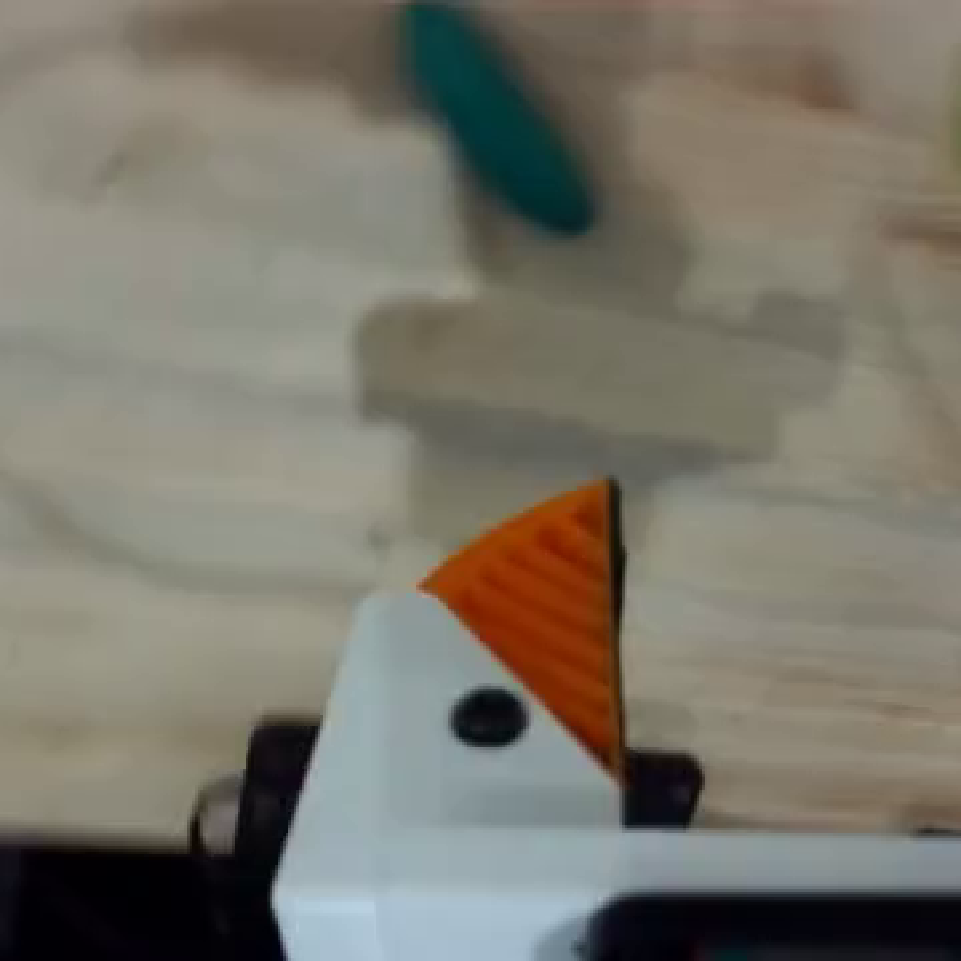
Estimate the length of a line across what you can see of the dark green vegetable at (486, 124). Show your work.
Actual size ≈ 3.1 cm
Edges: (456, 146), (528, 95)
Apparent size = √((528 − 456)² + (146 − 95)²) = 88 px
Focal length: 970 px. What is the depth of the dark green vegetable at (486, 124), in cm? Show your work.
Distance from the camera = focal length × actual size ÷ apparent size = 970 × 3.1 ÷ 88 = 34.2 cm
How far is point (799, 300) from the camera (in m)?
0.392
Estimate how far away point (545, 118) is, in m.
0.342
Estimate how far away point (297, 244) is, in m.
0.347
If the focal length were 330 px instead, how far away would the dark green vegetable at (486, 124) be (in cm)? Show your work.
Distance from the camera = focal length × actual size ÷ apparent size = 330 × 3.1 ÷ 88 = 11.6 cm
